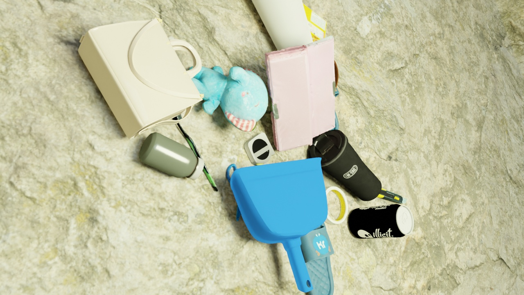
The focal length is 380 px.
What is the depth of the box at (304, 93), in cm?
83.2
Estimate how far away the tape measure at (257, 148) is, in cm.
84.1
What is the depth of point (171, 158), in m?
0.652
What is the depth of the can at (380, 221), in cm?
94.9
